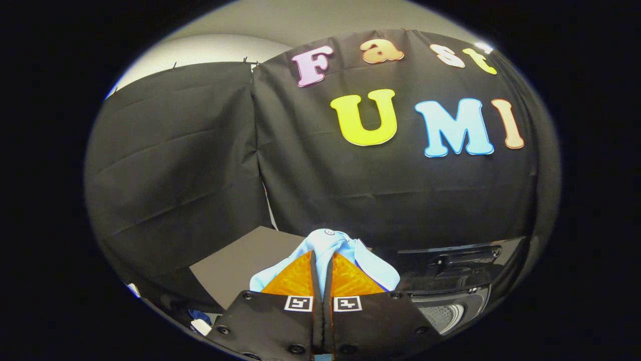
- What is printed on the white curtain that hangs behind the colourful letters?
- The curtain behind the colourful letters is black rather than white, and the letters on it spell "Fast UMI".
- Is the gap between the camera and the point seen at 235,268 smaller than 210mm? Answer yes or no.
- no
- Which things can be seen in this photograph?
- The photograph shows a gripper with orange fingers and black-and-white markers, a light blue item, black curtains, colourful letters and a dark appliance-like object.
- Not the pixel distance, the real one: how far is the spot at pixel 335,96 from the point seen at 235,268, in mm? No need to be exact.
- 917mm
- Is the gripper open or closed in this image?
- The gripper appears to be nearly closed, with its two orange fingers brought close together around light blue material.
